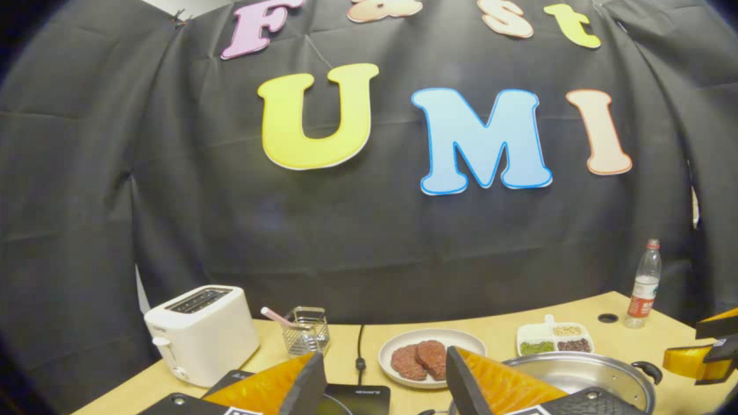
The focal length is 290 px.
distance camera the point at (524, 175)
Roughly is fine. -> 679 mm
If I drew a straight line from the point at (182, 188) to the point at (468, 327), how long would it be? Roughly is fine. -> 952 mm
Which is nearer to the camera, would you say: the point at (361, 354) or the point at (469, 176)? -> the point at (361, 354)
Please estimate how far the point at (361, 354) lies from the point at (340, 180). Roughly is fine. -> 484 mm
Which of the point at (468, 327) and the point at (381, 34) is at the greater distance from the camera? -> the point at (381, 34)
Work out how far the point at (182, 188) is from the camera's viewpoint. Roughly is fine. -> 756 mm
